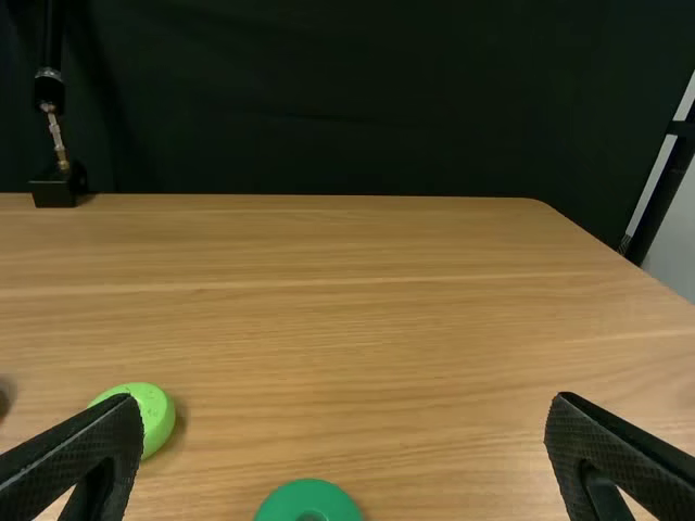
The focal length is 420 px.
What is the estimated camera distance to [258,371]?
0.32 metres

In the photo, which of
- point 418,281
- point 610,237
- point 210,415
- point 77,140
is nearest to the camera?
point 210,415

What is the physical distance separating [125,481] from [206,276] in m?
0.34

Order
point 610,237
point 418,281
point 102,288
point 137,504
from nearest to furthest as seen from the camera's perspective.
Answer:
point 137,504, point 102,288, point 418,281, point 610,237

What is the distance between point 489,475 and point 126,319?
0.987 feet

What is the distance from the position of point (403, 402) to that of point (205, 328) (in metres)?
0.17

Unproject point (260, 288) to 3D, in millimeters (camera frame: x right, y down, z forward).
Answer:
(-78, 25, 410)

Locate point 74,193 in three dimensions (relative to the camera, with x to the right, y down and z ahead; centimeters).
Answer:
(-34.3, -8.9, 53.9)

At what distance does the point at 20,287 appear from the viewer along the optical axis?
0.38 meters

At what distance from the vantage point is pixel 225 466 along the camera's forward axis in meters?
0.25

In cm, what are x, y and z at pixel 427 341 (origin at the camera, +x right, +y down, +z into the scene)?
(7.4, 6.8, 36.2)

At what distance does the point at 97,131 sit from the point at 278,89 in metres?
0.28

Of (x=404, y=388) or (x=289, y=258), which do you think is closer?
(x=404, y=388)

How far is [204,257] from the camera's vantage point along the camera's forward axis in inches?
17.70

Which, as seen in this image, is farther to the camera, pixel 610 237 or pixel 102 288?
pixel 610 237

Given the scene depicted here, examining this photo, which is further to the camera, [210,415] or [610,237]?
[610,237]

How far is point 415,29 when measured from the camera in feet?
2.04

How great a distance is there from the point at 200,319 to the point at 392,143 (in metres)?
0.47

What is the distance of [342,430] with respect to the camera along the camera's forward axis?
27.8cm

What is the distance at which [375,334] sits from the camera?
0.36m

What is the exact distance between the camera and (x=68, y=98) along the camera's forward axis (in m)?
0.61

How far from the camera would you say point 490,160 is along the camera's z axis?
73.3 centimetres
